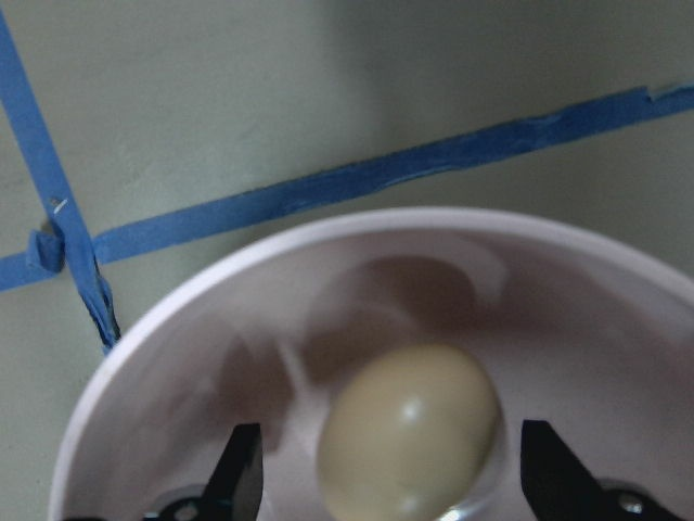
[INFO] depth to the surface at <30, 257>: 15 cm
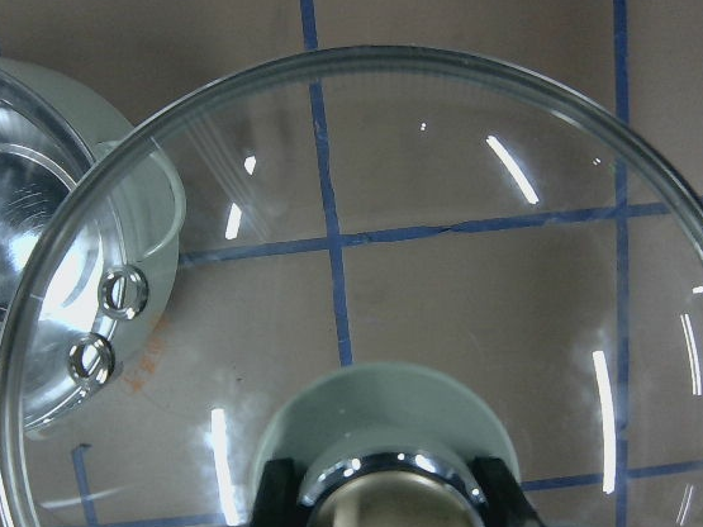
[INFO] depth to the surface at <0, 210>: 43 cm
